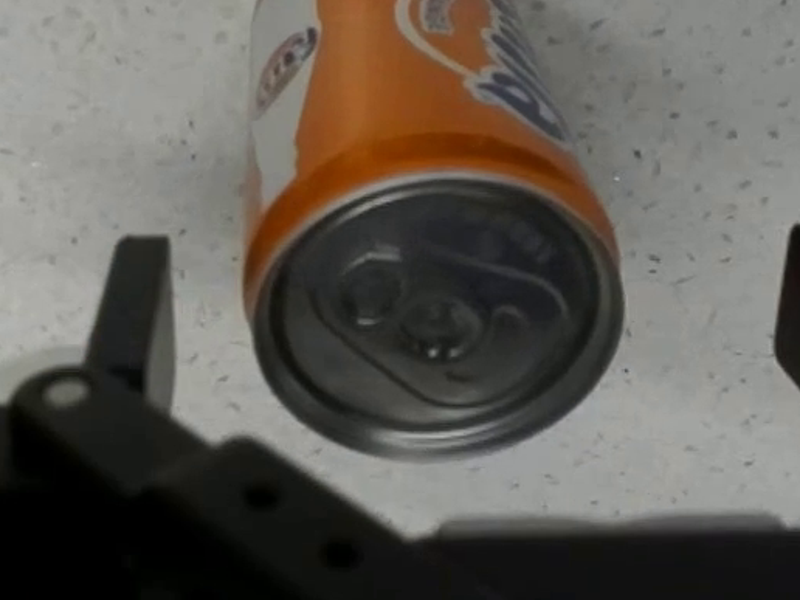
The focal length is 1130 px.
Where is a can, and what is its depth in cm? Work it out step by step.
Position in the image: (434, 295)
Opposite edges: (245, 208), (575, 160)
Span in pixels = √((575 − 245)² + (208 − 160)²) = 333 px
Physical span ≈ 4.9 cm
Distance from the camera = focal length × physical span ÷ span in pixels = 1130 × 4.9 ÷ 333 = 16.6 cm
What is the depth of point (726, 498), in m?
0.330
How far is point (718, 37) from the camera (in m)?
0.254
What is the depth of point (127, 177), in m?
0.274
